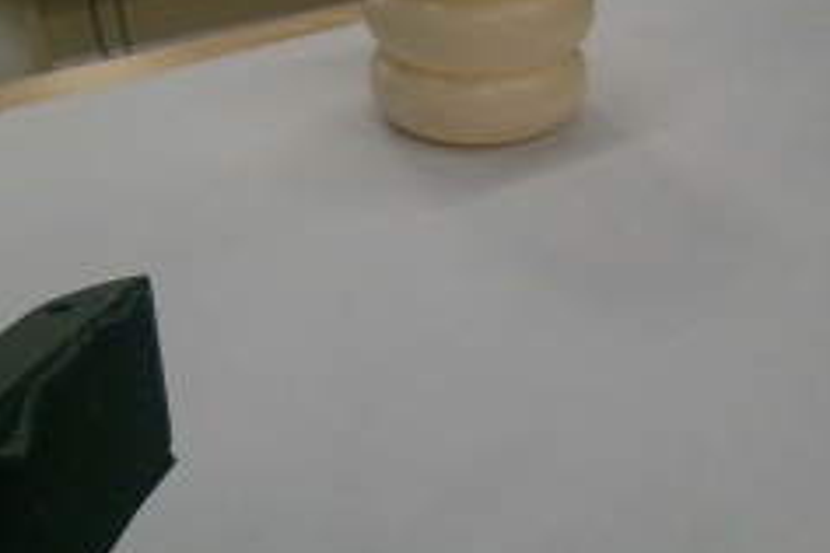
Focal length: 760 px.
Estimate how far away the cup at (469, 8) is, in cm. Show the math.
Actual span ≈ 9.8 cm
Edges: (365, 8), (593, 8)
Span in pixels = 593 − 365 = 228 px
Distance = focal length × actual span ÷ span in pixels = 760 × 9.8 ÷ 228 = 32.7 cm
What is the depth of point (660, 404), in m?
0.217
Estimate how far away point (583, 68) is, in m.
0.348
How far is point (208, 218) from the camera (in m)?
0.300
